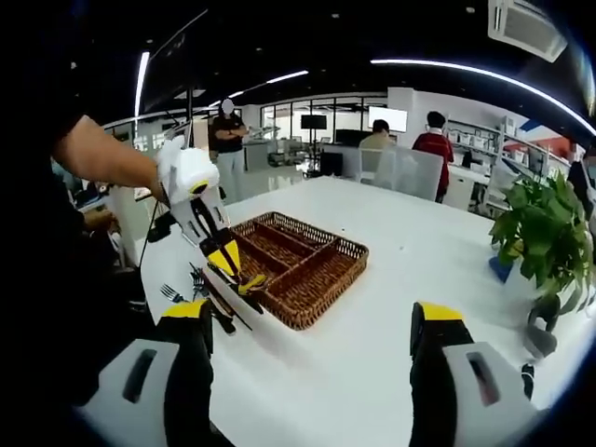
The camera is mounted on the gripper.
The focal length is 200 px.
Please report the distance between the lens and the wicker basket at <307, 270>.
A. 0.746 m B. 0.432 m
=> B
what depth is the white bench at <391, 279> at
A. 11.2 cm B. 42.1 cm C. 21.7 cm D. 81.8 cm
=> B
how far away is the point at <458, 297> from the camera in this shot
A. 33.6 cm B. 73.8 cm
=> A
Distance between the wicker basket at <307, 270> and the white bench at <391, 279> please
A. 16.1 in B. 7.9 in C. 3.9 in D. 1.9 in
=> B
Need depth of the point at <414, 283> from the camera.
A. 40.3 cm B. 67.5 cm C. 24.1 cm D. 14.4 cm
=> A
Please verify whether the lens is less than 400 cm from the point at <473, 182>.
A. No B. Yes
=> B
